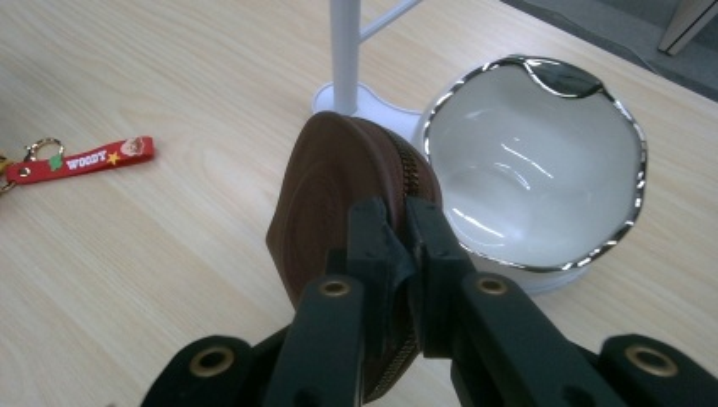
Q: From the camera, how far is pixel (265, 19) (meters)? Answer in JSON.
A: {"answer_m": 0.379}
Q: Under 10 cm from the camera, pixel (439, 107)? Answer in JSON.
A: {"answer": false}
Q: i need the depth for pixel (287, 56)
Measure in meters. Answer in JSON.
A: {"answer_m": 0.357}
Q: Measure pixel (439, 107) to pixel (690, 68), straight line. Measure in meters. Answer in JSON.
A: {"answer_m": 1.745}
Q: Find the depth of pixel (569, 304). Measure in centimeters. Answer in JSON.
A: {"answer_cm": 26.2}
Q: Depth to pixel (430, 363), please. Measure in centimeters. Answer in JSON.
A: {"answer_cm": 24.2}
